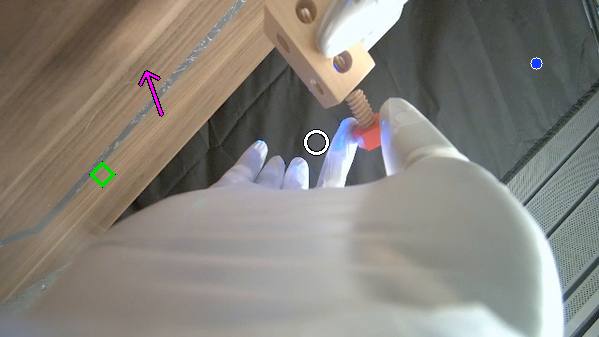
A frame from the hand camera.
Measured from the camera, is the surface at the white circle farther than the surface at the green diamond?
Yep.

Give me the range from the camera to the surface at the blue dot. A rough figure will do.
687 mm.

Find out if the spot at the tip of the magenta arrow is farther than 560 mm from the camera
Nope.

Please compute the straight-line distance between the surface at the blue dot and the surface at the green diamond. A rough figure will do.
1185 mm.

